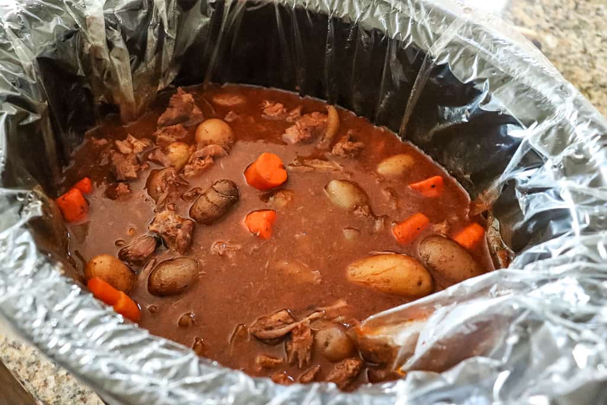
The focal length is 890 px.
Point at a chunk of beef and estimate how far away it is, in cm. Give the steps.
Position in the image: (278, 325)
Edges: (249, 332), (324, 312)
Size in pixels = √((324 − 249)² + (332 − 312)²) = 78 px
Actual size ≈ 4.7 cm
Depth = focal length × actual size ÷ size in pixels = 890 × 4.7 ÷ 78 = 53.6 cm
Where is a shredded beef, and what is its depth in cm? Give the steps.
Position in the image: (181, 110)
Edges: (157, 120), (195, 104)
Size in pixels = √((195 − 157)² + (120 − 104)²) = 41 px
Actual size ≈ 3.0 cm
Depth = focal length × actual size ÷ size in pixels = 890 × 3.0 ÷ 41 = 65.1 cm
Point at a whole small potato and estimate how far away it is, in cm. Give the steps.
Position in the image: (392, 274)
Edges: (348, 267), (433, 281)
Size in pixels = √((433 − 348)² + (281 − 267)²) = 86 px
Actual size ≈ 5.5 cm
Depth = focal length × actual size ÷ size in pixels = 890 × 5.5 ÷ 86 = 56.9 cm
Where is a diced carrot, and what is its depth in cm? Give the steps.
Position in the image: (266, 172)
Edges: (246, 179), (284, 165)
Size in pixels = √((284 − 246)² + (179 − 165)²) = 40 px
Actual size ≈ 2.8 cm
Depth = focal length × actual size ÷ size in pixels = 890 × 2.8 ÷ 40 = 62.3 cm
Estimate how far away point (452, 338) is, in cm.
46.4
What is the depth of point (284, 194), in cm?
60.7
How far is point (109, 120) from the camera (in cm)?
64.2
